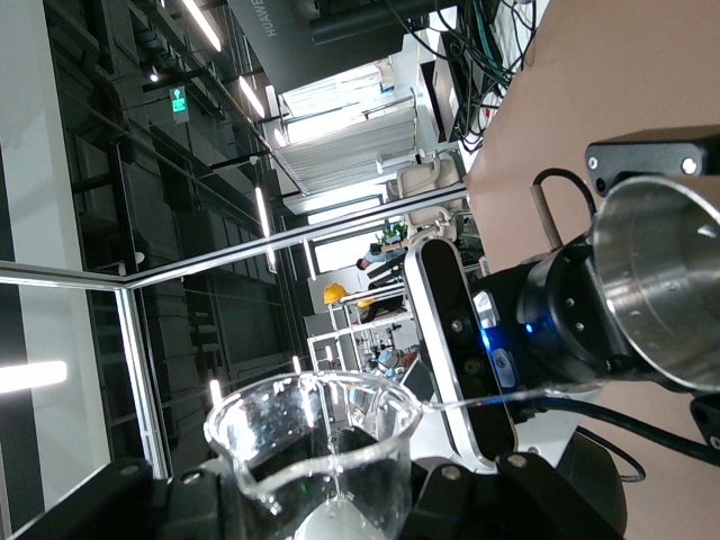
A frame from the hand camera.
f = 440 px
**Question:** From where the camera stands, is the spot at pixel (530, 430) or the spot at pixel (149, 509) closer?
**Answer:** spot at pixel (149, 509)

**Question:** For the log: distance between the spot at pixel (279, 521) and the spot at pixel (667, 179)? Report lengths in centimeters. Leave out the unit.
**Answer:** 13.6

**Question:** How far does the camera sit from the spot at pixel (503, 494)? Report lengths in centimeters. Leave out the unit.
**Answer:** 10.0

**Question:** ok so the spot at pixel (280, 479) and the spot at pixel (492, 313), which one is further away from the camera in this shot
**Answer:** spot at pixel (492, 313)

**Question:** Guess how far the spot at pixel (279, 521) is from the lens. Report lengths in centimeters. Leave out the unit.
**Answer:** 9.2

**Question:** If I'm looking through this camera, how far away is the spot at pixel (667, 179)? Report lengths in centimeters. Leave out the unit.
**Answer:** 12.4

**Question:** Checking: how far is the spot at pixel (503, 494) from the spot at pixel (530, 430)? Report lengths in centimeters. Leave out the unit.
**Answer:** 14.8

